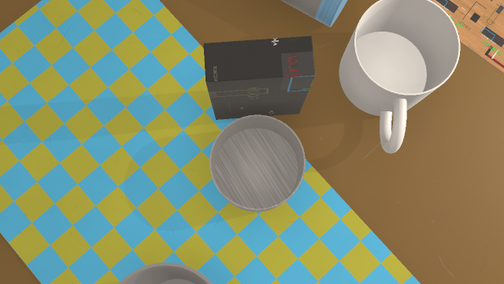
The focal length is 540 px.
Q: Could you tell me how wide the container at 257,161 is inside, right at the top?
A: around 0.073 m
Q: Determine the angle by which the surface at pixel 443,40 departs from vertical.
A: around 0 deg
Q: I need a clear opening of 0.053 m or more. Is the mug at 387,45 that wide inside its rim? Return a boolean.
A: true
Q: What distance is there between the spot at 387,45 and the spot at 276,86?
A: around 0.156 m
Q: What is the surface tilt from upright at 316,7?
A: around 19 deg
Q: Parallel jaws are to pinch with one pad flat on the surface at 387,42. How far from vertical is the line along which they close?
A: around 0 deg
